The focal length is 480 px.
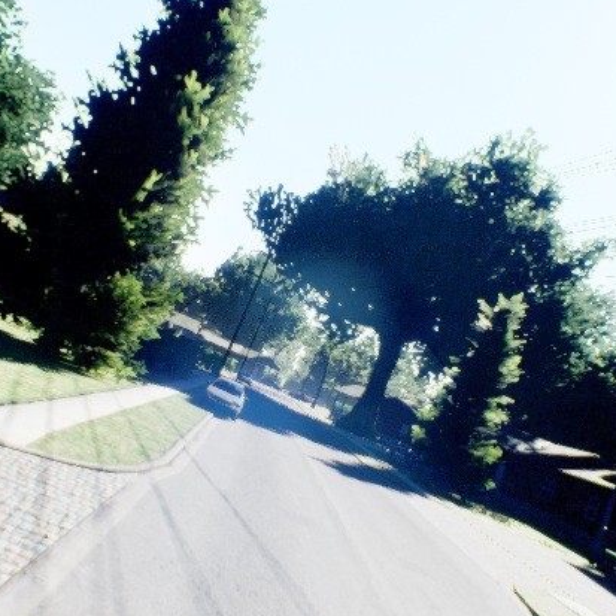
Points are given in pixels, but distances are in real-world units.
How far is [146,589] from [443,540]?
39.4 feet

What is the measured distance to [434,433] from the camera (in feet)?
103

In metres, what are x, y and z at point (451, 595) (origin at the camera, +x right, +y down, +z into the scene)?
(2.84, 5.76, 9.29)

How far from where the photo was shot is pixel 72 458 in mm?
7534

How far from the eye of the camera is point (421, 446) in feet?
102

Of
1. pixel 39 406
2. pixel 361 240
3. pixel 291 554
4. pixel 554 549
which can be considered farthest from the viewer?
pixel 361 240

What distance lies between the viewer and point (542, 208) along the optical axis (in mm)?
57133

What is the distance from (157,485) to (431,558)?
730 centimetres

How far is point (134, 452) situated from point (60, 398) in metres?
3.30

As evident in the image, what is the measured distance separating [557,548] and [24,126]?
3732 centimetres

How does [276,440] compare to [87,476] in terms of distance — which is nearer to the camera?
[87,476]

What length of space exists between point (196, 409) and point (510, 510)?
27.2 metres

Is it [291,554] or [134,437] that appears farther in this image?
[134,437]

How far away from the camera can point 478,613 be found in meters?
8.90

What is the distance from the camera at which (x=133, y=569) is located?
5.08 m

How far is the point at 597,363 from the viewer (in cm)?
5870

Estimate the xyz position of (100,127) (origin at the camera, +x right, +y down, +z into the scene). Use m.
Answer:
(-7.97, -6.82, 18.35)

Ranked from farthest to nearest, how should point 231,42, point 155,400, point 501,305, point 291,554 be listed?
point 501,305 > point 231,42 > point 155,400 > point 291,554

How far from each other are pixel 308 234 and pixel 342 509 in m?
47.3

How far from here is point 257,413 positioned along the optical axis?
3046 centimetres

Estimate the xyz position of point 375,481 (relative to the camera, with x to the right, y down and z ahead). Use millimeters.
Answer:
(3046, 8042, 21677)

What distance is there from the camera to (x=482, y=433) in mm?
30879

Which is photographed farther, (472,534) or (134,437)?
(472,534)
